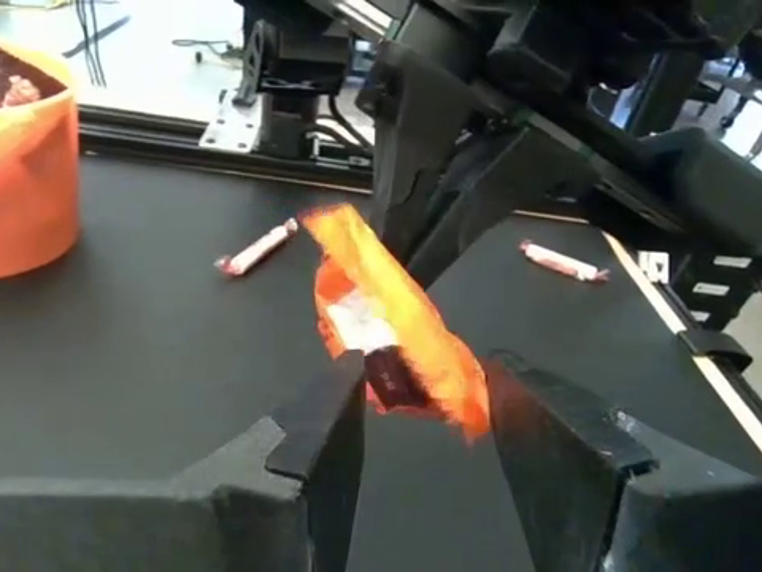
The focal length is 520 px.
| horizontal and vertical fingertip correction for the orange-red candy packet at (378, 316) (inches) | 0.4 to the left, 0.4 up |
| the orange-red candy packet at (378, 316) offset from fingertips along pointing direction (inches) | 0.4 |
